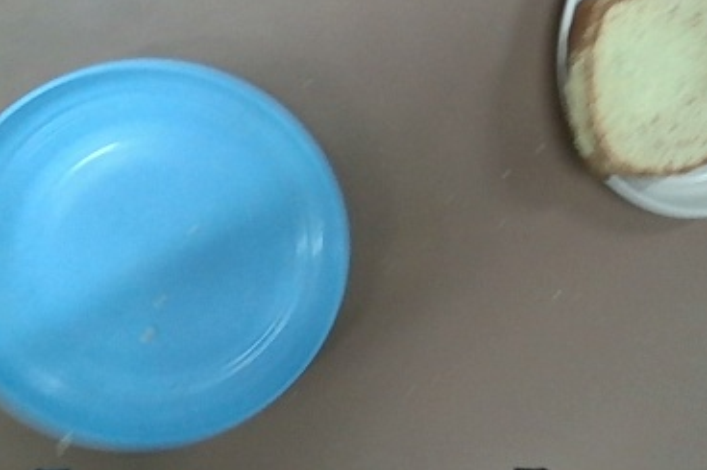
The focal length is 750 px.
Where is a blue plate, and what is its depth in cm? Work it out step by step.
Pixel: (141, 235)
Edge pixels: (0, 116), (279, 394)
Size in pixels = √((279 − 0)² + (394 − 116)²) = 394 px
Physical size ≈ 19.9 cm
Distance from the camera = focal length × physical size / size in pixels = 750 × 19.9 / 394 = 37.9 cm
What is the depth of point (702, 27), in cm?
41.2
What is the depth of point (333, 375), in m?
0.431
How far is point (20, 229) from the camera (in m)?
0.363
